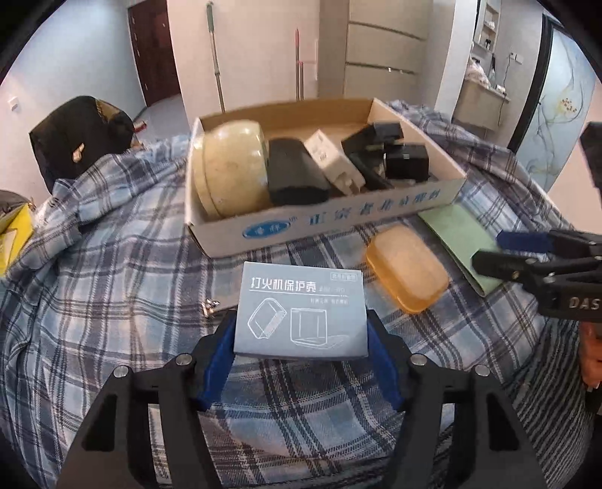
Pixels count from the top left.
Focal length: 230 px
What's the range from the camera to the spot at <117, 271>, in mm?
154 mm.
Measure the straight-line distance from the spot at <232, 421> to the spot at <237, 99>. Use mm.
1674 mm.
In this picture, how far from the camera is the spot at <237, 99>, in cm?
126.2 cm.
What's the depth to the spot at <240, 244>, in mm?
155 mm.
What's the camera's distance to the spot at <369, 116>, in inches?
11.1 in.
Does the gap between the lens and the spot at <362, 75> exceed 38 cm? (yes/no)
Yes.
